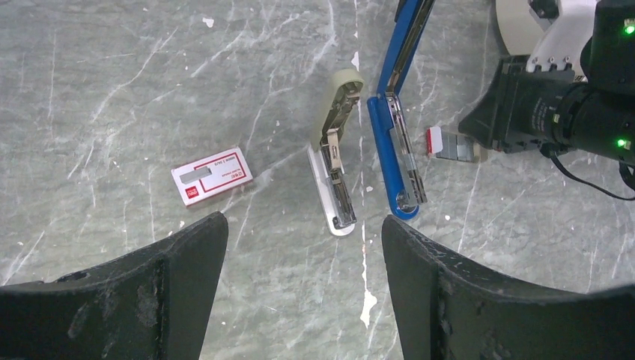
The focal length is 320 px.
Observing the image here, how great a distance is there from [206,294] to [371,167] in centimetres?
29.1

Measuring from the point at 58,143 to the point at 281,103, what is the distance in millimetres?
216

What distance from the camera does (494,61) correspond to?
0.49 meters

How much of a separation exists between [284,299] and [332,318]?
0.183ft

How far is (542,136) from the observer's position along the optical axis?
314 mm

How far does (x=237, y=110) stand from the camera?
348mm

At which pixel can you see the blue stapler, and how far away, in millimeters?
(395,161), 381 millimeters

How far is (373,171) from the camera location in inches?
15.20

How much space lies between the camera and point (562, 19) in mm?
289

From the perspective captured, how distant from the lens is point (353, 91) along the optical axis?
0.886 feet

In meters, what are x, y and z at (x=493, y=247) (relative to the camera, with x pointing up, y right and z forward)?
(-0.086, 0.232, 0.421)

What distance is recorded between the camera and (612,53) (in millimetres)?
230

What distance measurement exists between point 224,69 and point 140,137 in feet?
0.37

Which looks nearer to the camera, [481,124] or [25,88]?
[25,88]

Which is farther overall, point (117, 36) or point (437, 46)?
point (437, 46)

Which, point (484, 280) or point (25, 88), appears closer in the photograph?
point (484, 280)

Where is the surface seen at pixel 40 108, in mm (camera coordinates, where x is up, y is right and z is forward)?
(67, -251, 291)

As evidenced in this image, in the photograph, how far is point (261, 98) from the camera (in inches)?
14.15
